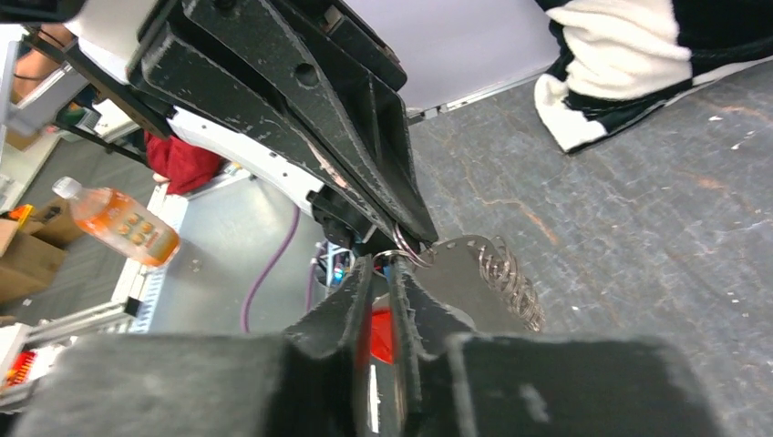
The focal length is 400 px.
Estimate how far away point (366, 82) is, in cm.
17.7
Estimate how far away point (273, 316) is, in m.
0.552
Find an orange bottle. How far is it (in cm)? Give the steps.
Pixel: (111, 216)
Endpoints: (101, 240), (128, 197)
Size in pixels = sqrt((128 - 101)**2 + (240 - 197)**2) = 51 px
Real size ~ 8.0 cm
Distance from the camera = focal length * real size / size in pixels = 400 * 8.0 / 51 = 62.7 cm
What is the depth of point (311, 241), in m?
0.604
